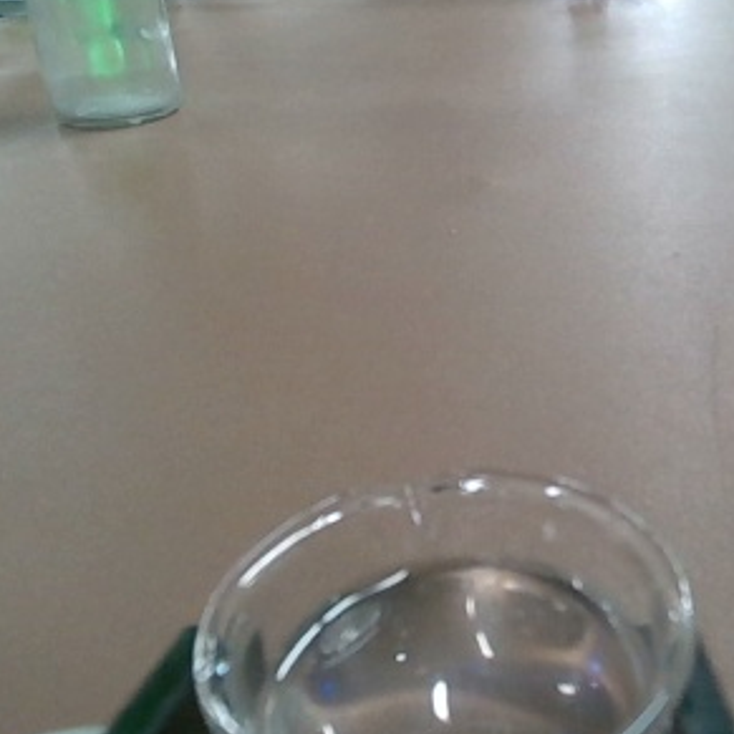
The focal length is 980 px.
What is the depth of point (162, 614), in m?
0.18
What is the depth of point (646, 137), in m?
0.47
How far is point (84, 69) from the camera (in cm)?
52.3
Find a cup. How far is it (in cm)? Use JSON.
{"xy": [442, 669], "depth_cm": 16.0}
